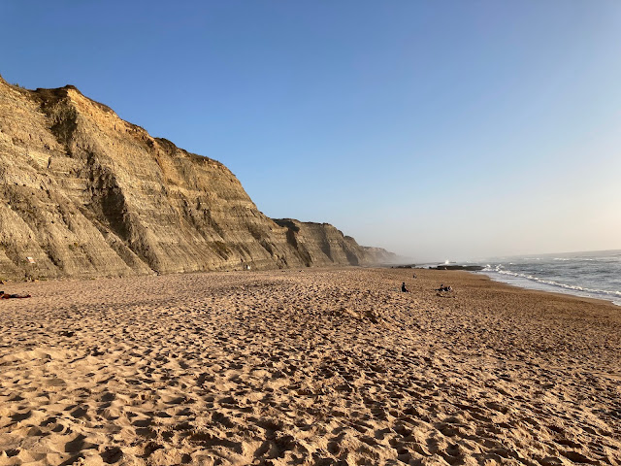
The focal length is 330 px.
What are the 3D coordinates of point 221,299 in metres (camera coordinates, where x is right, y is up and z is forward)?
(-4.33, -3.24, 16.03)

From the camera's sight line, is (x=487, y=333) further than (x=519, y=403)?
Yes

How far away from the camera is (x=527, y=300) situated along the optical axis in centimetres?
2223

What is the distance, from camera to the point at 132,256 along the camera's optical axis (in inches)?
1324

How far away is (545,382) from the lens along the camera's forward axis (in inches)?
297

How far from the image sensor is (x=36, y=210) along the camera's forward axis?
27.2 m

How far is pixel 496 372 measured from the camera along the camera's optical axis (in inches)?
310

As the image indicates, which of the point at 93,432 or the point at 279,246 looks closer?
the point at 93,432

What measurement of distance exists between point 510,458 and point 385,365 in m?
3.48

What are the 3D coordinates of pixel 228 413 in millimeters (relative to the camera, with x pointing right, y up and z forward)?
(-1138, -2498, 4566)

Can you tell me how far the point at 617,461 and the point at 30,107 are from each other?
46.3 m

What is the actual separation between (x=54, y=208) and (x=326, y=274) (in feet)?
91.3

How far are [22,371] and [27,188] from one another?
29730mm

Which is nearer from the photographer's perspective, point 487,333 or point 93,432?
point 93,432

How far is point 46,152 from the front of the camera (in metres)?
32.4

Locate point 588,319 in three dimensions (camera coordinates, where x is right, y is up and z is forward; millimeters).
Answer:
(13612, -4252, 16109)

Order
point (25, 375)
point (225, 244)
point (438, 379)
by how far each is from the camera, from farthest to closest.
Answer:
point (225, 244) > point (438, 379) > point (25, 375)

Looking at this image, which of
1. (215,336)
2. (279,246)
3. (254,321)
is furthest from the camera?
(279,246)

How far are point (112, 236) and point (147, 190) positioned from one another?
10.7m

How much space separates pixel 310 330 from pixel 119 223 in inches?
1317

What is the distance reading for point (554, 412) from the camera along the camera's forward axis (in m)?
5.86

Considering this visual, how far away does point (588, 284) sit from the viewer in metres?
34.4

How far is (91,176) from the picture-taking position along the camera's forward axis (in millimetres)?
36500
